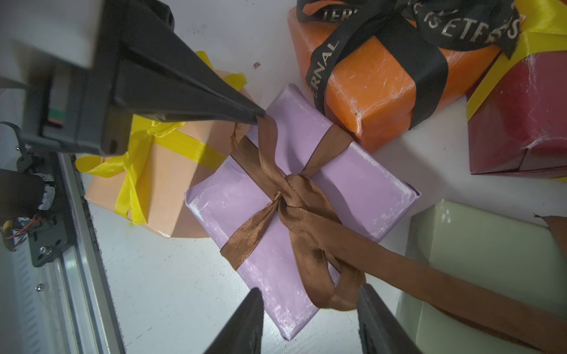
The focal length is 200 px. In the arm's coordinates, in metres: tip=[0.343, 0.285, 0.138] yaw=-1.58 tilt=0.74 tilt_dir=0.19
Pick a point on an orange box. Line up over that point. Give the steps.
Orange box: pixel (371, 87)
Going straight down, the gripper lands at: (305, 279)
Offset right in the picture: about 0.055 m
Offset up in the picture: about 0.136 m
Picture right, in the arm's axes = (cos(yaw), sin(yaw)) = (cos(-1.58), sin(-1.58)) = (-0.009, -1.000)
Picture up, in the arm's axes = (-sin(yaw), cos(yaw)) = (1.000, -0.009)
Move = offset right * picture right + offset up * picture up = 0.055 * (-0.009, -1.000) + 0.136 * (1.000, -0.009) = (0.136, -0.056) m
Goal = tip + move = (0.343, 0.285) + (0.136, -0.056) = (0.479, 0.229) m
Distance to move = sqrt(0.136^2 + (-0.056)^2) = 0.147 m
Lined up to begin with (within 0.02 m)? 0.147 >= 0.02, so no
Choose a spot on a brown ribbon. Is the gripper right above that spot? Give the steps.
Brown ribbon: pixel (325, 242)
Going straight down, the gripper lands at: (305, 279)
Offset right in the picture: about 0.015 m
Offset up in the picture: about 0.023 m
Picture right, in the arm's axes = (cos(yaw), sin(yaw)) = (cos(-1.58), sin(-1.58)) = (-0.009, -1.000)
Picture up, in the arm's axes = (-sin(yaw), cos(yaw)) = (1.000, -0.009)
Move = offset right * picture right + offset up * picture up = 0.015 * (-0.009, -1.000) + 0.023 * (1.000, -0.009) = (0.023, -0.015) m
Goal = tip + move = (0.343, 0.285) + (0.023, -0.015) = (0.366, 0.270) m
Distance to move = sqrt(0.023^2 + (-0.015)^2) = 0.027 m
Lined up (within 0.02 m)? 0.027 >= 0.02, so no
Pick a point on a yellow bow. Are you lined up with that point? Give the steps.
Yellow bow: pixel (150, 132)
Going straight down, the gripper lands at: (305, 279)
Offset right in the picture: about -0.165 m
Offset up in the picture: about 0.126 m
Picture right, in the arm's axes = (cos(yaw), sin(yaw)) = (cos(-1.58), sin(-1.58)) = (-0.009, -1.000)
Picture up, in the arm's axes = (-sin(yaw), cos(yaw)) = (1.000, -0.009)
Move = offset right * picture right + offset up * picture up = -0.165 * (-0.009, -1.000) + 0.126 * (1.000, -0.009) = (0.127, 0.164) m
Goal = tip + move = (0.343, 0.285) + (0.127, 0.164) = (0.470, 0.449) m
Distance to move = sqrt(0.127^2 + 0.164^2) = 0.207 m
Lined up (within 0.02 m)? 0.207 >= 0.02, so no
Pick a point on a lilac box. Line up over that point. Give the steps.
Lilac box: pixel (371, 198)
Going straight down, the gripper lands at: (305, 279)
Offset right in the picture: about 0.049 m
Offset up in the picture: about 0.052 m
Picture right, in the arm's axes = (cos(yaw), sin(yaw)) = (cos(-1.58), sin(-1.58)) = (-0.009, -1.000)
Picture up, in the arm's axes = (-sin(yaw), cos(yaw)) = (1.000, -0.009)
Move = offset right * picture right + offset up * picture up = 0.049 * (-0.009, -1.000) + 0.052 * (1.000, -0.009) = (0.052, -0.049) m
Goal = tip + move = (0.343, 0.285) + (0.052, -0.049) = (0.395, 0.236) m
Distance to move = sqrt(0.052^2 + (-0.049)^2) = 0.071 m
Lined up to begin with (within 0.02 m)? 0.071 >= 0.02, so no
